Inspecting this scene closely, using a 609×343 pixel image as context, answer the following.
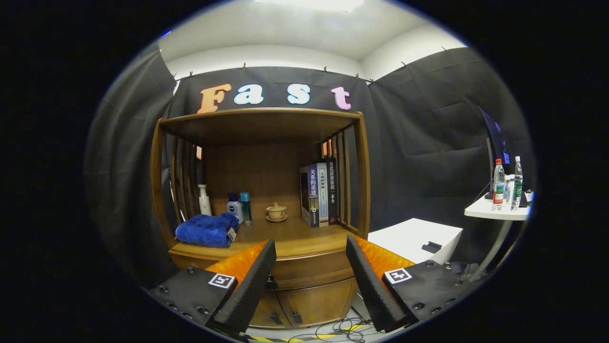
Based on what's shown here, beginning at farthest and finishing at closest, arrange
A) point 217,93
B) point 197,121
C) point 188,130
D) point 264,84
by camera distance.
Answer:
point 264,84
point 217,93
point 188,130
point 197,121

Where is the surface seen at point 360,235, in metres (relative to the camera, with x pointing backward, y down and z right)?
(-0.398, 0.186, 0.148)

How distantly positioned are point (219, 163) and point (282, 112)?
449mm

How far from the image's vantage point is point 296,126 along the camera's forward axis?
1.506 ft

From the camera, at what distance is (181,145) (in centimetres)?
37.8

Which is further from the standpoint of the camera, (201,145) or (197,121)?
(201,145)

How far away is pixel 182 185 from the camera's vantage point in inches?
15.24

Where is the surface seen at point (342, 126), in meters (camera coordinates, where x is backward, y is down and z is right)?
(-0.466, -0.187, 0.108)

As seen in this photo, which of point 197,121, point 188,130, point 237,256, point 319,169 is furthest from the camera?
point 319,169

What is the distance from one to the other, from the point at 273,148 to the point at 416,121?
115.9cm

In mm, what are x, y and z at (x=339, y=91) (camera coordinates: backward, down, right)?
(-1238, -939, 292)

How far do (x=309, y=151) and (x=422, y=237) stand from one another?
28.59 inches

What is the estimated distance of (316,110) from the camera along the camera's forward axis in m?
0.354

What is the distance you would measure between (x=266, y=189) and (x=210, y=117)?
1.450 ft

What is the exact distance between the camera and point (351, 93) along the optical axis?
4.162ft

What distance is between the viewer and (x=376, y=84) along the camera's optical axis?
1291 millimetres

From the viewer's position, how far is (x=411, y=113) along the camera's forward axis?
1006 millimetres

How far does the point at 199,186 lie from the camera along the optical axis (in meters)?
0.501

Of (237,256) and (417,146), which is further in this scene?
(417,146)

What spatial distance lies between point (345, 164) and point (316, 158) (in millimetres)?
264

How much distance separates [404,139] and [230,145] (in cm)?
126.8

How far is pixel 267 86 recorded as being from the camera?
3.376ft

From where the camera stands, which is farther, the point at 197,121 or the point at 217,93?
the point at 217,93
